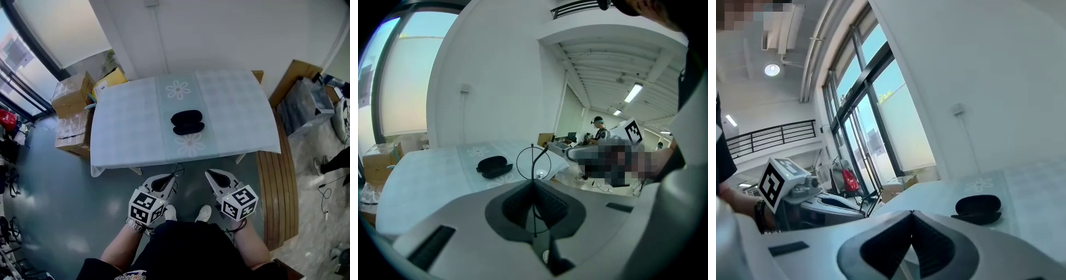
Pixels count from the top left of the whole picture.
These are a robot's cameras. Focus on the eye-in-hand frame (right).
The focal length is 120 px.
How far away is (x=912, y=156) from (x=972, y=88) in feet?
3.958

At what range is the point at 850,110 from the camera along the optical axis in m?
2.737

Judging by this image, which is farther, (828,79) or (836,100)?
(828,79)

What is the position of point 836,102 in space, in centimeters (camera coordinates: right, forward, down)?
(-161.0, 337.4, -110.4)

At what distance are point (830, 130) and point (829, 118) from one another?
0.422 meters

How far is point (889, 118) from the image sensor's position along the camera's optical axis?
6.290ft

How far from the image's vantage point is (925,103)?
42.17 inches

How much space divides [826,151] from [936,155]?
158.07 inches

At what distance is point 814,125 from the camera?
4.621 meters

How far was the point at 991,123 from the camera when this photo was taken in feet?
2.210

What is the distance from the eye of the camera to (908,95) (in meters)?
1.576

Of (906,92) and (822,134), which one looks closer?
(906,92)

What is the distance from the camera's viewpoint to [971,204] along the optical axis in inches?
12.70

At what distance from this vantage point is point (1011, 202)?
0.775 ft

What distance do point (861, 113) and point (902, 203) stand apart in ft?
7.137

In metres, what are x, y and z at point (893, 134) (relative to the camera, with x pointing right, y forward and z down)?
(0.030, 1.926, -0.083)

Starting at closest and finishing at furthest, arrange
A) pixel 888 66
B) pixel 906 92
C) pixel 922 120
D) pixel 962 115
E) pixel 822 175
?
pixel 962 115, pixel 922 120, pixel 906 92, pixel 888 66, pixel 822 175
